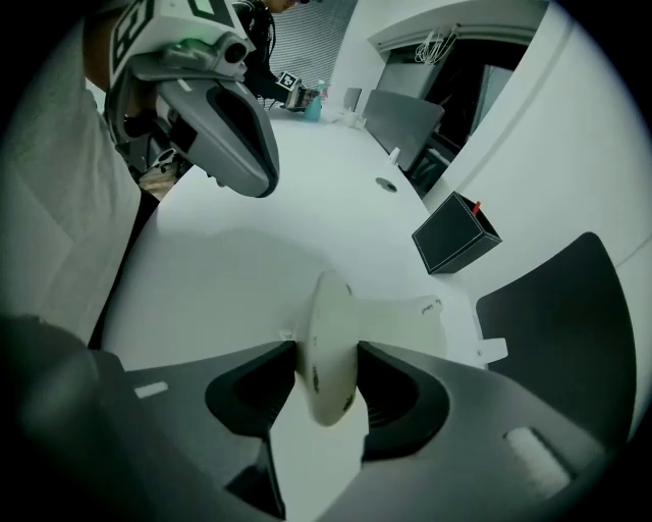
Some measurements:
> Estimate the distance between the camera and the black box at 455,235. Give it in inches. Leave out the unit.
7.4
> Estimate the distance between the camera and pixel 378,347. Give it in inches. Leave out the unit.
3.3
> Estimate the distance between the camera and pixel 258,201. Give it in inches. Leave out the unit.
9.0
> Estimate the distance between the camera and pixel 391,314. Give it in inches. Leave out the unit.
7.2
